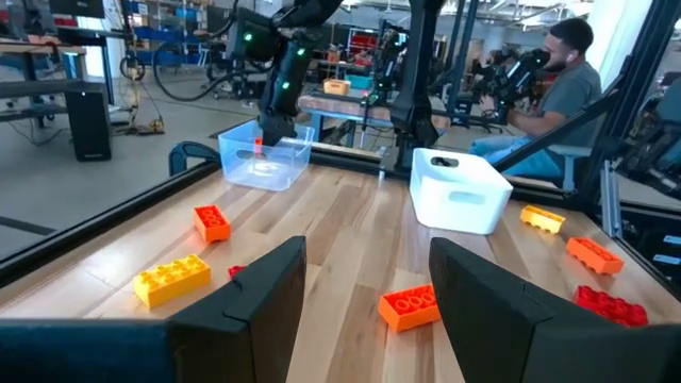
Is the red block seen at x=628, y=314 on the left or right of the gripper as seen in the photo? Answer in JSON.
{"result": "right"}
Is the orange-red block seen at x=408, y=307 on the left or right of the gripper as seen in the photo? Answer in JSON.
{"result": "right"}
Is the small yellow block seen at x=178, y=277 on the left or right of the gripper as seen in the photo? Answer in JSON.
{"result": "left"}
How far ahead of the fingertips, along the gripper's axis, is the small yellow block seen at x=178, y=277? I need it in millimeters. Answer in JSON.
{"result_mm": 196}
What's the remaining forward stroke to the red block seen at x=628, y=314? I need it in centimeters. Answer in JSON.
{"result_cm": 21.5}
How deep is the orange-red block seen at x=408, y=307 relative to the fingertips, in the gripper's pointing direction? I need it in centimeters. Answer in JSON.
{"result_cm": 18.6}
